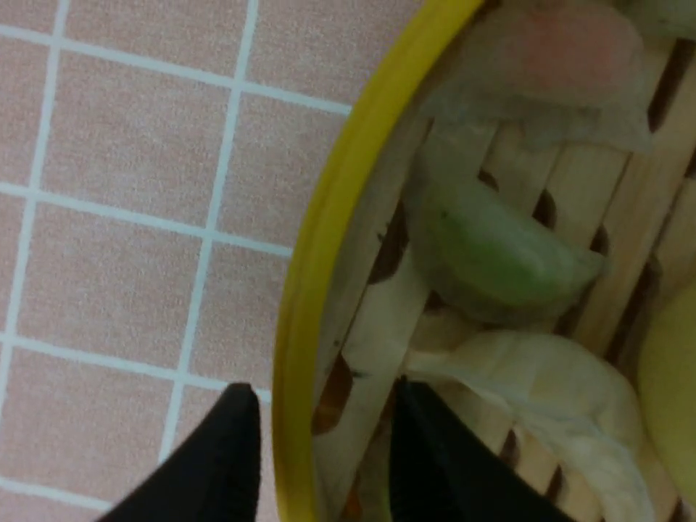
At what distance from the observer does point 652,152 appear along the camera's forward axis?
0.152 m

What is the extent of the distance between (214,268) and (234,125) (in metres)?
0.039

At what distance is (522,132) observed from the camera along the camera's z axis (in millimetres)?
148

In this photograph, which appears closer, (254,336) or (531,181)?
(531,181)

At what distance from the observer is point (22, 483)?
0.182 m

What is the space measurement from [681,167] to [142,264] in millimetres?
135

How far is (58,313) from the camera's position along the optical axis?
176 mm

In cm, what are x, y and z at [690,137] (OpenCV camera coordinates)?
(7.7, -2.8, 15.3)

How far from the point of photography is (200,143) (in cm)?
17.5

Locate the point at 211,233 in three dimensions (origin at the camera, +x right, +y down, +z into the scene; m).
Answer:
(-0.037, -0.007, 0.177)

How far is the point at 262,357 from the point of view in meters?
0.181

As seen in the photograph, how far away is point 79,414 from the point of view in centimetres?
18.0

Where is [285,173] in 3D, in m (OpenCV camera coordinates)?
(-0.017, -0.024, 0.176)

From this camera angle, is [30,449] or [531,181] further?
[30,449]

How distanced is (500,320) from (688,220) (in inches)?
1.92

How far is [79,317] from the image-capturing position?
176mm

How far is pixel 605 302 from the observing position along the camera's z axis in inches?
6.16

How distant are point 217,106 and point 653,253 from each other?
11.4 centimetres

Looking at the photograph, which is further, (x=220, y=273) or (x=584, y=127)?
(x=220, y=273)

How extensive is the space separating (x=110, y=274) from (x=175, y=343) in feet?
0.084
